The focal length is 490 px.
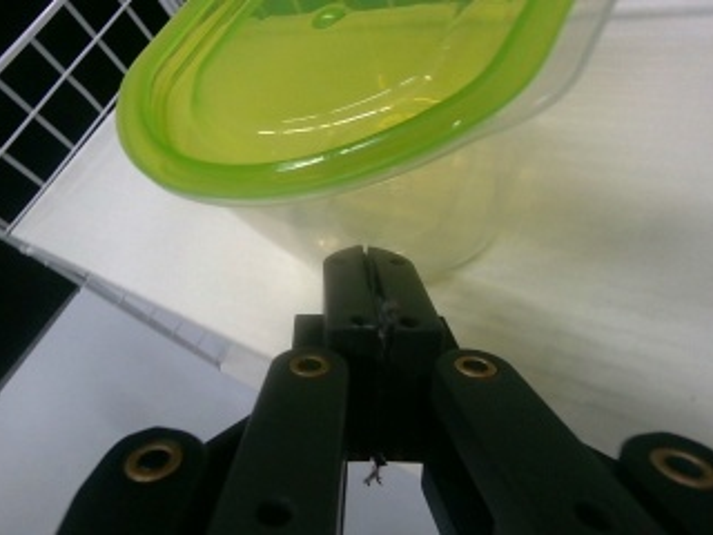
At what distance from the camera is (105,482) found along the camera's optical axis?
5.1cm

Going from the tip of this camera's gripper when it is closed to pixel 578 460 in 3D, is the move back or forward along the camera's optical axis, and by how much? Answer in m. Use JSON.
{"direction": "back", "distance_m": 0.057}

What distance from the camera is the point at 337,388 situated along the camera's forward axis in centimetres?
6.7

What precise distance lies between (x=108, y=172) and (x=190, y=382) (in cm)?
22.1

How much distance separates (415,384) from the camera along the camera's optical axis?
0.082 metres

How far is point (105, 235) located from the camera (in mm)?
188

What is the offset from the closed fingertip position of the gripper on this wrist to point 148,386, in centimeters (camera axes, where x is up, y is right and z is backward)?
(-9.5, -17.6, -28.4)

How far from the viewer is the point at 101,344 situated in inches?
17.39

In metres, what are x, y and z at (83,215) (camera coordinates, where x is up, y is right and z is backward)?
(0.023, -0.120, -0.202)

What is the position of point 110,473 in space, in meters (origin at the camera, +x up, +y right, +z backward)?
(-0.023, -0.028, -0.052)

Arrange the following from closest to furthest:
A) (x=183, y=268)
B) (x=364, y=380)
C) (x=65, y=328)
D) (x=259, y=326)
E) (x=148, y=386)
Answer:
(x=364, y=380) → (x=259, y=326) → (x=183, y=268) → (x=148, y=386) → (x=65, y=328)

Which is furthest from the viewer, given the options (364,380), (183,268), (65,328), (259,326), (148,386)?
(65,328)

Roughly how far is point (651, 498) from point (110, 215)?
0.200 metres

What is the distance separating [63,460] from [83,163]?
0.955ft

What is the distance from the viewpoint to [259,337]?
135mm

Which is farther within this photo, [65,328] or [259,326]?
[65,328]

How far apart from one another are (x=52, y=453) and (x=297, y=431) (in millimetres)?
446

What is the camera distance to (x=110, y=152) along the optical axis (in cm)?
22.2

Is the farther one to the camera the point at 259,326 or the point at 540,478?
the point at 259,326

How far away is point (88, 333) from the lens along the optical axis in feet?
1.494

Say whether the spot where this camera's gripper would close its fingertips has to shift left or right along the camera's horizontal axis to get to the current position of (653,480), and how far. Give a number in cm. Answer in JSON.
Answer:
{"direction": "right", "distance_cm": 3.4}

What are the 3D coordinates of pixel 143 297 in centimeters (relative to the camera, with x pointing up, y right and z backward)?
(-1.0, -7.4, -16.3)

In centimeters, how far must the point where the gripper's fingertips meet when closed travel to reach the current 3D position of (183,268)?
7.7

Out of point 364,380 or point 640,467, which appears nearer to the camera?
point 640,467

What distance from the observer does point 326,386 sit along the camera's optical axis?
2.64 inches

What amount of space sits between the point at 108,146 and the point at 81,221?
4.7 centimetres

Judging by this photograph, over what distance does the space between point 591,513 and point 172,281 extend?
142 mm
